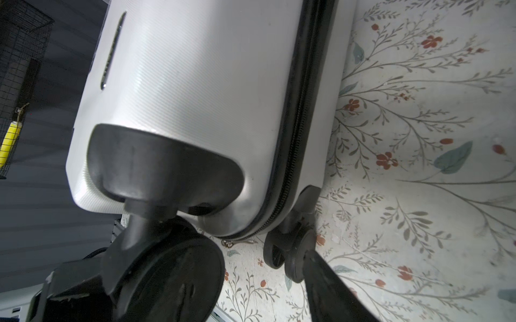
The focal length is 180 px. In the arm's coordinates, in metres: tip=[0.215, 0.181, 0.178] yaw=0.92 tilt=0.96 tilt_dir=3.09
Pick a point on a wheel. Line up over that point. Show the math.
Wheel: at (303, 244)
Going straight down, the gripper lands at: (332, 232)
Error right in the picture ≈ -0.021 m
Error up in the picture ≈ -0.009 m
Picture right, in the arm's axes = (cos(yaw), sin(yaw)) = (cos(0.92), sin(0.92)) = (0.606, 0.796)
Picture up, in the arm's axes = (-sin(yaw), cos(yaw)) = (-0.796, 0.606)
Move = error right × picture right + error up × picture up = -0.021 × (0.606, 0.796) + (-0.009) × (-0.796, 0.606) = (-0.006, -0.022) m
Target = tip + move = (0.215, 0.181) + (-0.006, -0.022) = (0.209, 0.159) m
Length of the move = √((-0.006)² + (-0.022)²) = 0.023 m
Lined up already (within 0.02 m)? 0.023 ≥ 0.02, so no
